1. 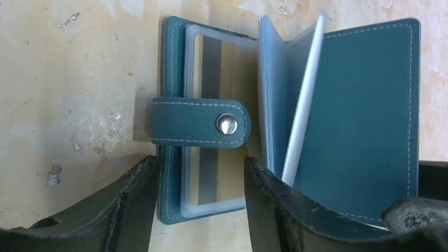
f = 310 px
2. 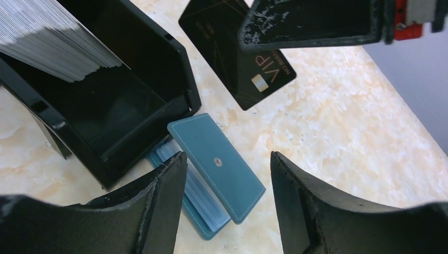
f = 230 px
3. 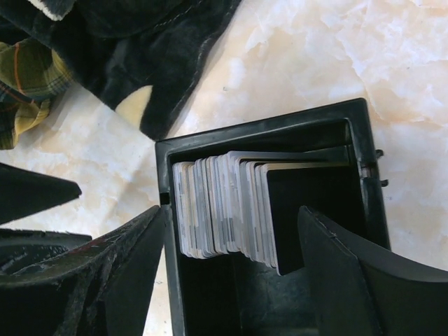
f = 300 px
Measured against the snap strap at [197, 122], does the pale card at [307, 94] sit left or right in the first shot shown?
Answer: Right
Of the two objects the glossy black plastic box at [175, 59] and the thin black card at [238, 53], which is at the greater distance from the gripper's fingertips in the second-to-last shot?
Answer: The glossy black plastic box
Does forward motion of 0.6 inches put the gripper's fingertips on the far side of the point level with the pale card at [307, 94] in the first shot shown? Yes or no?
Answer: No
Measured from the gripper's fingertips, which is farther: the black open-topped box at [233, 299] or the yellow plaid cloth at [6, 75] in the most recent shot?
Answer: The yellow plaid cloth
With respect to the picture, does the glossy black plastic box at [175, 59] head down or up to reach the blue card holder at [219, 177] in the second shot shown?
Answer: Down
